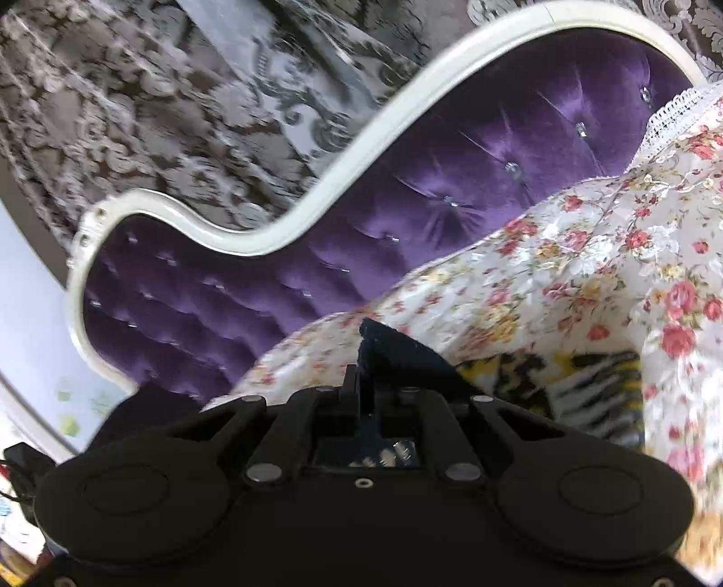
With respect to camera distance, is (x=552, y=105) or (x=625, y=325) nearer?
(x=625, y=325)

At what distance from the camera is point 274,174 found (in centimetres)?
49.7

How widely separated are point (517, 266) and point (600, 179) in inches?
5.54

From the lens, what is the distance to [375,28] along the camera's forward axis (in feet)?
1.054

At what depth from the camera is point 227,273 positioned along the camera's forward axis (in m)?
0.577

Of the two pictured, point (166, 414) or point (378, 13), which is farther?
point (166, 414)

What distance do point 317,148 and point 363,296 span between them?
0.715 feet

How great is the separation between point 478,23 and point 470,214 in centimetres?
23.0

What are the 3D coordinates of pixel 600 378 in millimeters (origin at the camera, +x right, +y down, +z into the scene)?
(118, 41, 138)

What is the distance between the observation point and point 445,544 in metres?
0.040

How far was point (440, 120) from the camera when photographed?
0.325m

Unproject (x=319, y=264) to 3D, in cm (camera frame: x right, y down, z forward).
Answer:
(-6.9, -5.0, 49.6)

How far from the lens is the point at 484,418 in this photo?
0.076m

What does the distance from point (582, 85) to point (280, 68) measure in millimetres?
336

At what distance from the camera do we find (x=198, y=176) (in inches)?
19.22

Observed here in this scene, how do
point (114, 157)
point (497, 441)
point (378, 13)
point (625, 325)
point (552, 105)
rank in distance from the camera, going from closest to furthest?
point (497, 441)
point (625, 325)
point (552, 105)
point (378, 13)
point (114, 157)

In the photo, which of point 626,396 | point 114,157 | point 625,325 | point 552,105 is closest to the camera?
point 626,396

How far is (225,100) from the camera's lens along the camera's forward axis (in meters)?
0.383

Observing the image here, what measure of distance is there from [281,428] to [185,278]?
61.6 centimetres

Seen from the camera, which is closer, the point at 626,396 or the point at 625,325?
the point at 626,396

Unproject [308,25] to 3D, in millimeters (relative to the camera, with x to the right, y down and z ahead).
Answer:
(-71, -335, 313)

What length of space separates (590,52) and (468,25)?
0.139 metres

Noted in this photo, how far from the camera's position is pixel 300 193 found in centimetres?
49.9
